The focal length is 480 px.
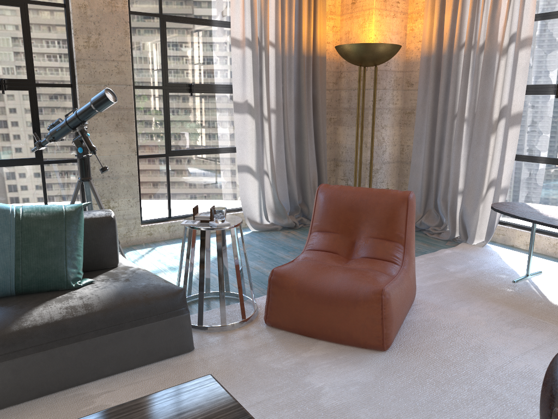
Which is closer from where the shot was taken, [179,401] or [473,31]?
[179,401]

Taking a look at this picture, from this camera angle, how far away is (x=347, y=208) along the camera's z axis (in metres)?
3.19

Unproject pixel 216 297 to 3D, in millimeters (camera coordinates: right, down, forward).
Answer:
(-430, 607, 3332)

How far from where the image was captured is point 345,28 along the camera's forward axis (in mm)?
5321

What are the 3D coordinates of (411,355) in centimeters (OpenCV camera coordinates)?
(70, 78, 257)

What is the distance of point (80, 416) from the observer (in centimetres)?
205

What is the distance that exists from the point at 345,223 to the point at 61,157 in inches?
98.9

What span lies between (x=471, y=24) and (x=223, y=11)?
2.32 m

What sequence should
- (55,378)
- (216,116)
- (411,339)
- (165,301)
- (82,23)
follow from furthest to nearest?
(216,116) > (82,23) > (411,339) > (165,301) > (55,378)

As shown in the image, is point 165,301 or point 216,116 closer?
point 165,301

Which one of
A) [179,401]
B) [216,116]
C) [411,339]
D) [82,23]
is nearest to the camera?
[179,401]

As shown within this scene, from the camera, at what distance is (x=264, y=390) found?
225 centimetres

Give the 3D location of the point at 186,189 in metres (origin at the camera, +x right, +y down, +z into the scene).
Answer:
(-0.92, -0.20, 4.80)

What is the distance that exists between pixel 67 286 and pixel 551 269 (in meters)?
3.55

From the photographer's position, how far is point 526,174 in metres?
4.44

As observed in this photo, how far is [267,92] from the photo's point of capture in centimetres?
476

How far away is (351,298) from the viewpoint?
8.59 feet

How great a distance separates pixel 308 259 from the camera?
3060mm

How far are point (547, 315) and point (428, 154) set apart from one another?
2.25 meters

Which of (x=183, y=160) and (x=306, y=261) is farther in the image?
(x=183, y=160)

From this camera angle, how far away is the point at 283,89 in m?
4.92

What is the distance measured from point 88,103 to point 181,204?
160 centimetres

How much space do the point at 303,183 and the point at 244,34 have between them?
5.27 ft
